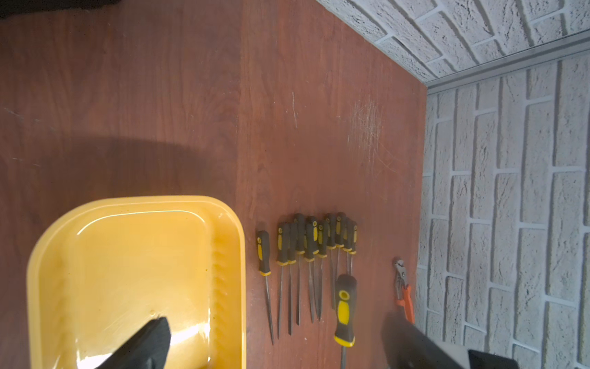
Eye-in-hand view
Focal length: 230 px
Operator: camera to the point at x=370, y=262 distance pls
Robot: 52.5 cm
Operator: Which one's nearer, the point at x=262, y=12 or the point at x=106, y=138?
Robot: The point at x=106, y=138
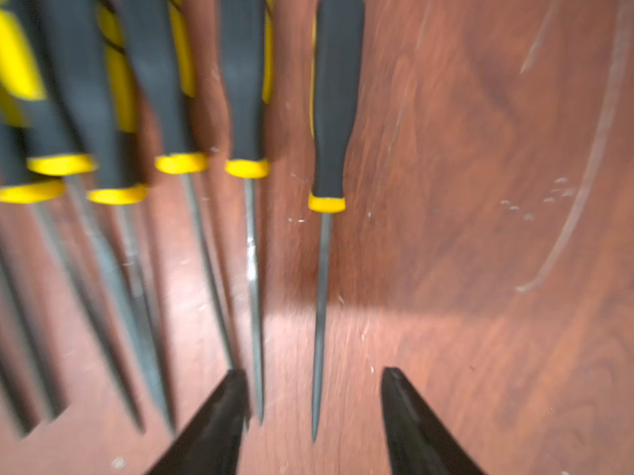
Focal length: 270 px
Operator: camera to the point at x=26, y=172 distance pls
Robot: 8.6 cm
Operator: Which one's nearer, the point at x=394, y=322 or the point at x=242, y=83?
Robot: The point at x=242, y=83
